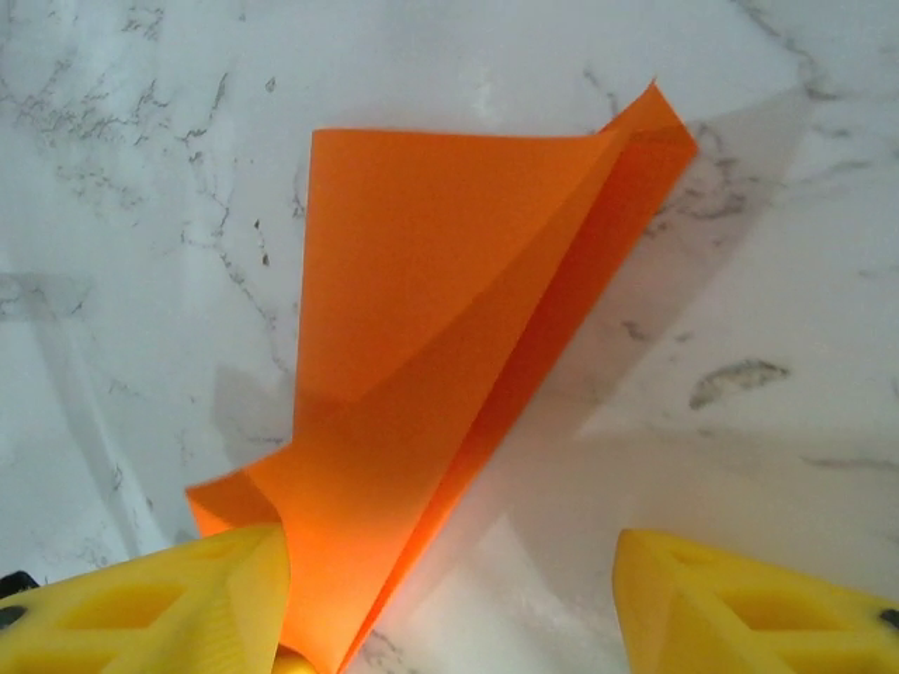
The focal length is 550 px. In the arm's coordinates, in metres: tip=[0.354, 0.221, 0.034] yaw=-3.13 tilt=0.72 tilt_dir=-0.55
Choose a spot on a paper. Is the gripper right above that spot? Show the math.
Paper: pixel (422, 323)
Going straight down, the gripper lands at: (515, 516)
Error right in the picture ≈ -0.020 m
Error up in the picture ≈ 0.038 m
Picture right, in the arm's axes = (cos(yaw), sin(yaw)) = (cos(-3.13), sin(-3.13)) = (-1.000, -0.012)
Picture up, in the arm's axes = (-sin(yaw), cos(yaw)) = (0.012, -1.000)
Move = error right · picture right + error up · picture up = -0.020 · (-1.000, -0.012) + 0.038 · (0.012, -1.000) = (0.020, -0.038) m
Goal = tip + move = (0.354, 0.221) + (0.020, -0.038) = (0.374, 0.183) m
Length of the move = √(0.020² + (-0.038)²) = 0.043 m
Lined up (within 0.02 m)? 0.043 ≥ 0.02, so no
